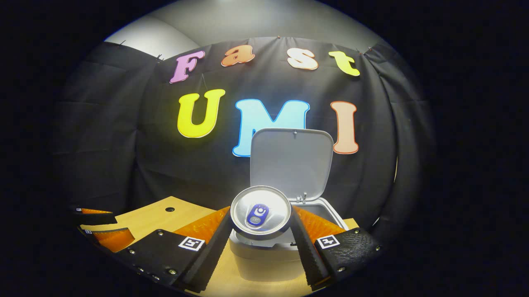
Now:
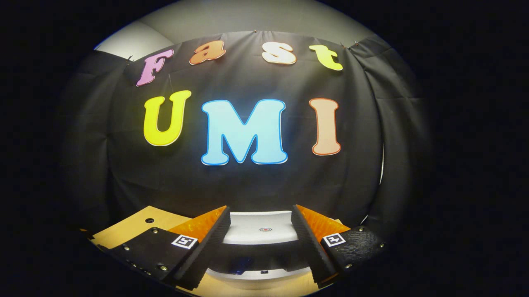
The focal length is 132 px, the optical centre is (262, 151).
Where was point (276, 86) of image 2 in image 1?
[301, 89]
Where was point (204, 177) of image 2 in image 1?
[232, 169]
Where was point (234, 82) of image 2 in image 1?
[264, 84]
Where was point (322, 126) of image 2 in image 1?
[342, 126]
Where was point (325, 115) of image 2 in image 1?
[344, 117]
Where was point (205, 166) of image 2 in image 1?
[235, 158]
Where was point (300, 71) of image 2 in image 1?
[322, 76]
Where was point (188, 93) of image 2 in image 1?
[222, 92]
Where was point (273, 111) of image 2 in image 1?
[299, 111]
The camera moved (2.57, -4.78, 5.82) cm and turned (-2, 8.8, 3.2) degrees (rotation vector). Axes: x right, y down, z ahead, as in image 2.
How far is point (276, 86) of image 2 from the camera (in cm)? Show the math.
Match in image 1: (301, 89)
Lens distortion: too large to triangulate
Depth by eye ≈ 52.0 cm
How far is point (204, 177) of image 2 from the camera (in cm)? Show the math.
Match in image 1: (232, 169)
Lens distortion: too large to triangulate
Depth by eye ≈ 51.9 cm
